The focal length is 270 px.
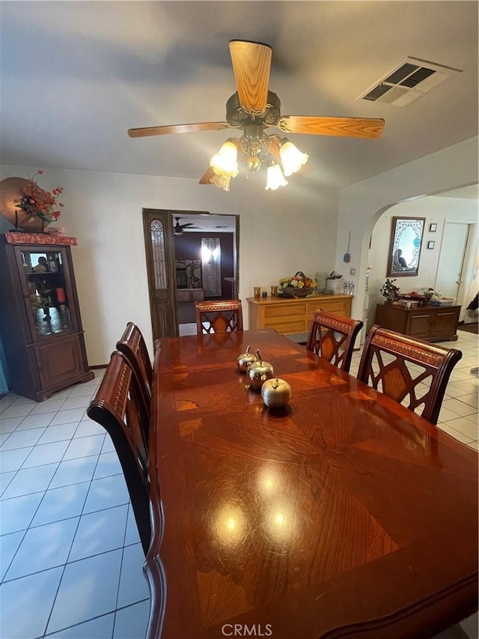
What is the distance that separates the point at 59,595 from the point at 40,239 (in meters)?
2.77

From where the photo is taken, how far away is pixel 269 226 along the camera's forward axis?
3951mm

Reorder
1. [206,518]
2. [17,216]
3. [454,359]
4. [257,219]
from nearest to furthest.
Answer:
[206,518] < [454,359] < [17,216] < [257,219]

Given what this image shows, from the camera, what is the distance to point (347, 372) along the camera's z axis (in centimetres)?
159

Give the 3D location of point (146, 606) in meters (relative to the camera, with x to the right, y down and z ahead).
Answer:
(-0.40, 1.24, 1.17)

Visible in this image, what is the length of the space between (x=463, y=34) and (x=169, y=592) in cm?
233

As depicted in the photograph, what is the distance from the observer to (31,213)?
2641 mm

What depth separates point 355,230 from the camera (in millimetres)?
3930

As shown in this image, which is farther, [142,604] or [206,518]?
[142,604]

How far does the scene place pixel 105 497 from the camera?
66.8 inches

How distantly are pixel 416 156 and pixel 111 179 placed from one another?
3425 millimetres

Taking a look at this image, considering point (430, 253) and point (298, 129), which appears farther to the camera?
point (430, 253)

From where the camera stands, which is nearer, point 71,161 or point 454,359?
point 454,359

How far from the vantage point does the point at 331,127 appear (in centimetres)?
131

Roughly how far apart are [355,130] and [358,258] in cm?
287

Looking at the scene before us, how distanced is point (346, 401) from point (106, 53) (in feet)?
6.77

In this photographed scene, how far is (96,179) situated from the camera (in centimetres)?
322

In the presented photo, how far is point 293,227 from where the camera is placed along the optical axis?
4078 millimetres

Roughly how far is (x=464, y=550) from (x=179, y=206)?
3776 mm

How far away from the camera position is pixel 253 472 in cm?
83

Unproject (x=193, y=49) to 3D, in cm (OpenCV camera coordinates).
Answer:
(-23, -132, 133)

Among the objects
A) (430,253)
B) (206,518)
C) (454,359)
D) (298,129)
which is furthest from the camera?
(430,253)

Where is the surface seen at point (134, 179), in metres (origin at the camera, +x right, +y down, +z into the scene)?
(-1.29, -1.72, 3.33)
